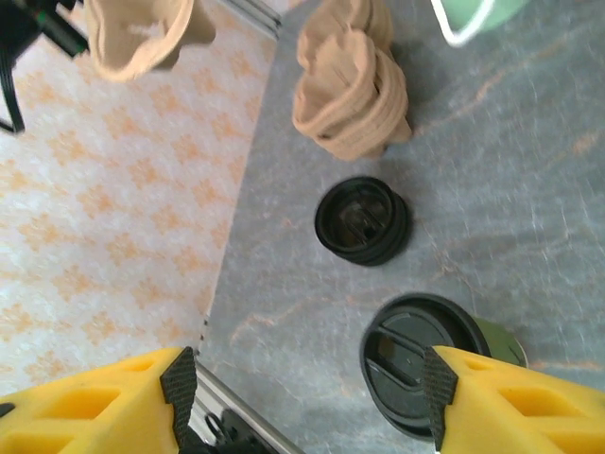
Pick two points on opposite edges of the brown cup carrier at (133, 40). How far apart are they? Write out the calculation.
Physical span ≈ 8.7 cm
Edge pixels: (89, 40), (213, 40)
Span in pixels = 213 − 89 = 124 px
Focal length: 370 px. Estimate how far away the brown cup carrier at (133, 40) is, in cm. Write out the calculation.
Depth = focal length × physical span / span in pixels = 370 × 8.7 / 124 = 26.0 cm
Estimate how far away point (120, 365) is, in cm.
7.9
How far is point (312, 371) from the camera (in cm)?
45.5
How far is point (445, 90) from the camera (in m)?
0.404
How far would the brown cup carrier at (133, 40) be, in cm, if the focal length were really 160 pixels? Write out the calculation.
Depth = focal length × physical span / span in pixels = 160 × 8.7 / 124 = 11.2 cm
